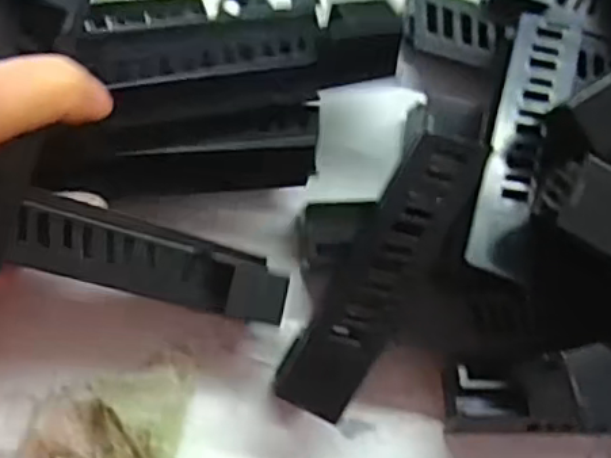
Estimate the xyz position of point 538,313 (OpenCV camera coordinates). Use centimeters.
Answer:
(7.5, 2.7, 25.7)

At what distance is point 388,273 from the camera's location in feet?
0.793

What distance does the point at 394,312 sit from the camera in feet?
0.801

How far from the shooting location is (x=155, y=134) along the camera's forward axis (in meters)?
0.234

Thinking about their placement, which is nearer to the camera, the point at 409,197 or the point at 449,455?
the point at 409,197

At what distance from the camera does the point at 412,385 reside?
26.8 cm

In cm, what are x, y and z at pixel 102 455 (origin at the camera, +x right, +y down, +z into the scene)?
(-6.5, 7.3, 24.8)

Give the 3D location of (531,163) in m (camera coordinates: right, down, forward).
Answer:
(0.071, -0.021, 0.250)

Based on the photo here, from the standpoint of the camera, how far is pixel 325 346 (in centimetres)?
24.4

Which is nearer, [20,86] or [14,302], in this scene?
[20,86]

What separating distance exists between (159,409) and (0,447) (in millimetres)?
52

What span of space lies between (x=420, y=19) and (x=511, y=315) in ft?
0.349

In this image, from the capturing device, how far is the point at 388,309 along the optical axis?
243 mm

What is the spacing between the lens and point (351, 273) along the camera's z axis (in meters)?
0.243

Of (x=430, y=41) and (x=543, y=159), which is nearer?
(x=543, y=159)

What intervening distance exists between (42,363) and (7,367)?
1.1cm

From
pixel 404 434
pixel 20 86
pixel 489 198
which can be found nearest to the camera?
pixel 20 86

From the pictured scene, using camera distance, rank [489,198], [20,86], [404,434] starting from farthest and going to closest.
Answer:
[404,434] → [489,198] → [20,86]

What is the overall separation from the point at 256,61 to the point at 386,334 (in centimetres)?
9.2

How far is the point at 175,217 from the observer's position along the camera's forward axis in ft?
0.861

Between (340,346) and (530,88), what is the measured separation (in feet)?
0.339

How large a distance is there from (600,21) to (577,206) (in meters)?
0.098

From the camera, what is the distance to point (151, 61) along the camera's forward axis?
22.7cm
